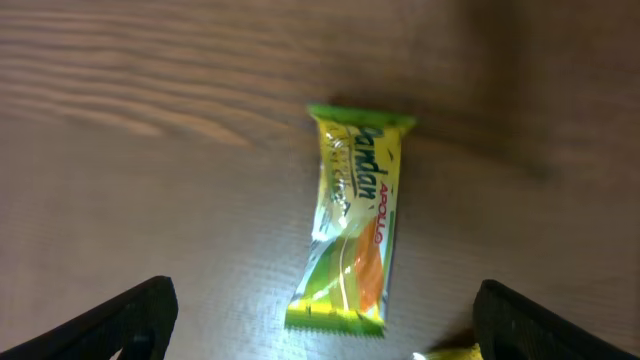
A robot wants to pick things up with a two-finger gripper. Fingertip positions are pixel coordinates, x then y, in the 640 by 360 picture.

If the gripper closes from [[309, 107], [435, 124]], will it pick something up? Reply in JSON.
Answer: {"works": false, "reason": "off_balance"}

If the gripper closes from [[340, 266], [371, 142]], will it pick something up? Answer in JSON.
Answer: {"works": false, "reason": "too_narrow"}

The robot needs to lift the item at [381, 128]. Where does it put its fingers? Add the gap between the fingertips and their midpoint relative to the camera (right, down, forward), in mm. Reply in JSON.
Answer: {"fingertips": [[289, 191], [426, 238]], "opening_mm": 83, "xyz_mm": [19, 19, 186]}

